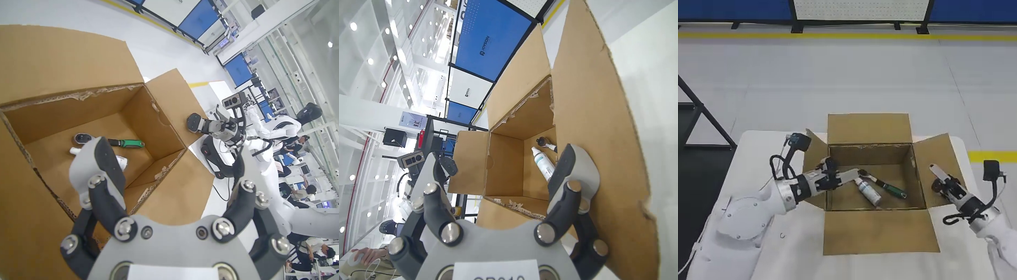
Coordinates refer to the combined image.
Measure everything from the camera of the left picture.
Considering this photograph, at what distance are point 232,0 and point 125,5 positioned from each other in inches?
179.47

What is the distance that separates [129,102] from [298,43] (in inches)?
282.49

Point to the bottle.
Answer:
[122,160]

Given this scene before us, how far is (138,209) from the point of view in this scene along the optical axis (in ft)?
0.725

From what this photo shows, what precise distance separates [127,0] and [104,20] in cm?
91.9

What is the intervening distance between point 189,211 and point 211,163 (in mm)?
1797

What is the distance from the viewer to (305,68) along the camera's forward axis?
14.553 feet

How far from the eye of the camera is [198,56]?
396.3 centimetres

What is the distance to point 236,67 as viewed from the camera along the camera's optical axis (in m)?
5.319

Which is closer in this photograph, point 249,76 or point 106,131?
point 106,131

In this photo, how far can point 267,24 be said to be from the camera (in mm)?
4116

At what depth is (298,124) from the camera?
1342 mm

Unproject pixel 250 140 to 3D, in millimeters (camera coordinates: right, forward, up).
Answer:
(238, 373, -3)

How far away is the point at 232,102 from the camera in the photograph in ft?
1.260

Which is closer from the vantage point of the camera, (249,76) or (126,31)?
(126,31)

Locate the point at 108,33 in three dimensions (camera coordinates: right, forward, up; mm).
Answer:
(-773, 1601, 1336)

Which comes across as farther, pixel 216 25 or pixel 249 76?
pixel 249 76

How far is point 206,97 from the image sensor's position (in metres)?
3.091
